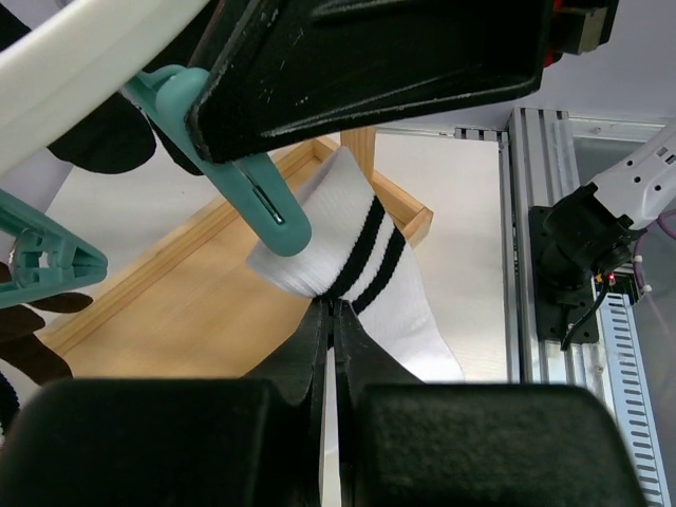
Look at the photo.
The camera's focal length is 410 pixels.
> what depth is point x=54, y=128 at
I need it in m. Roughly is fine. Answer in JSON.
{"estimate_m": 0.08}
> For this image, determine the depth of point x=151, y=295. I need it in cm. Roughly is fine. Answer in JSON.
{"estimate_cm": 56}
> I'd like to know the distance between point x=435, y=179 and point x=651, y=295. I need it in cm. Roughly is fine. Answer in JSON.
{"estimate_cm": 33}
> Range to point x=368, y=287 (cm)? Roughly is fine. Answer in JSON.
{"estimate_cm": 16}
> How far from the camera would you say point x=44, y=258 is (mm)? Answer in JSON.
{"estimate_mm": 113}
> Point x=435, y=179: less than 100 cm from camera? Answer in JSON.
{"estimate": true}
